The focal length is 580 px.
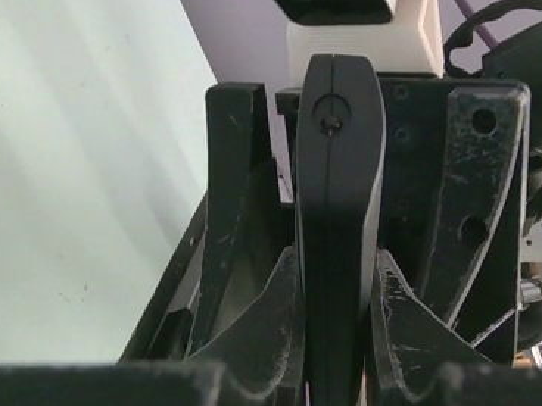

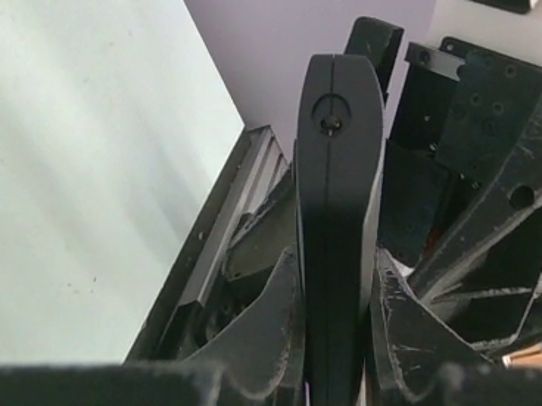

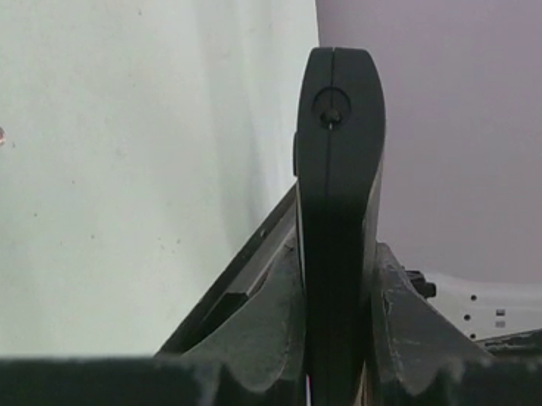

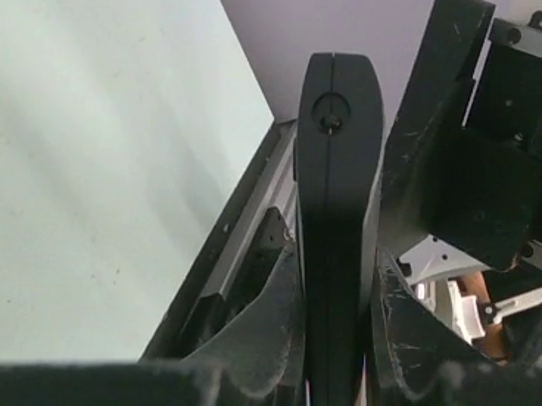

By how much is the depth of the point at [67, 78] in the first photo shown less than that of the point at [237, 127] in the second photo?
29.1 centimeters
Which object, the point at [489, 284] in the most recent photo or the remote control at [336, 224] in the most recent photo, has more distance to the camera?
the point at [489, 284] in the most recent photo
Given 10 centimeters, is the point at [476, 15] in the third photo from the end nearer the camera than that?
no
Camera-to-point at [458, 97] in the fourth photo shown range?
20.4 centimeters
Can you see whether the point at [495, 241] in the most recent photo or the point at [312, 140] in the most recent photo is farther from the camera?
the point at [495, 241] in the most recent photo
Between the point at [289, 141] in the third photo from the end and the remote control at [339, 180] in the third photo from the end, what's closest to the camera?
the remote control at [339, 180] in the third photo from the end
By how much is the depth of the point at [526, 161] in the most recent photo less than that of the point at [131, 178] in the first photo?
28.6 centimeters
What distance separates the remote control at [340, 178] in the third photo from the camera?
8.6 centimeters
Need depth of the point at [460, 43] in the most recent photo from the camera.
19.8 centimeters
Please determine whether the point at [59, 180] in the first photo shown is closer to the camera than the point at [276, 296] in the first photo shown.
no
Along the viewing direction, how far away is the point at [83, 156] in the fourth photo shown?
41.5 centimeters
